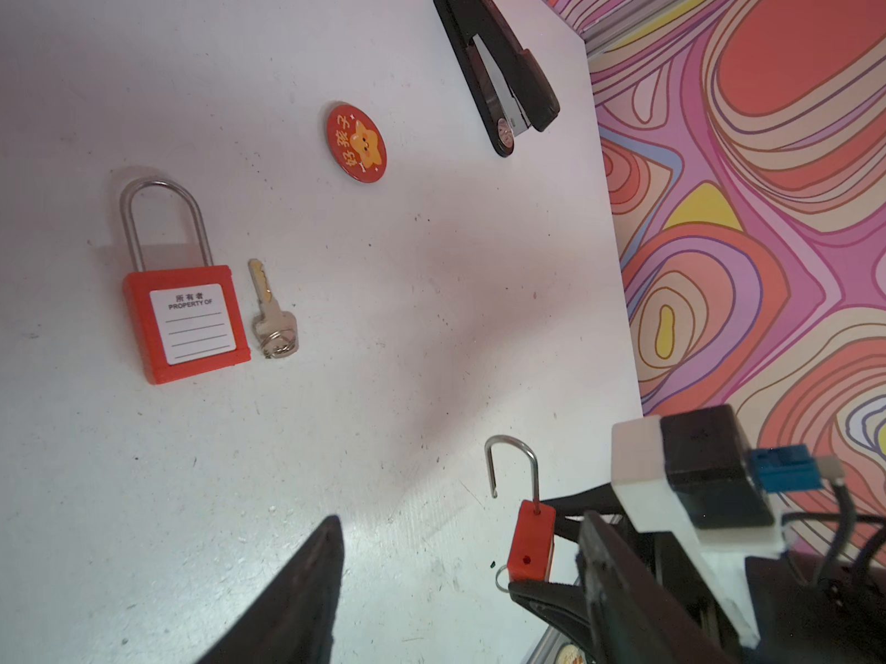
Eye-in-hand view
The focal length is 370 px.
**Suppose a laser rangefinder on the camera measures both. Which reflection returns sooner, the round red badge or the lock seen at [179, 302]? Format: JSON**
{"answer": "the lock"}

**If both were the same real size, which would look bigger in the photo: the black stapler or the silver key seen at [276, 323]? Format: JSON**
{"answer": "the silver key"}

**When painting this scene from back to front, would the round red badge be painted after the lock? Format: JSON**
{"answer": "no"}

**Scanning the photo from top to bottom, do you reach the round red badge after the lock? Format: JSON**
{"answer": "no"}

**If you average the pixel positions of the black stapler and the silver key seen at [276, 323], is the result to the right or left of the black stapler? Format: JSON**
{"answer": "left"}

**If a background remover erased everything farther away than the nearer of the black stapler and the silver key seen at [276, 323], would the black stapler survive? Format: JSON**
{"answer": "no"}

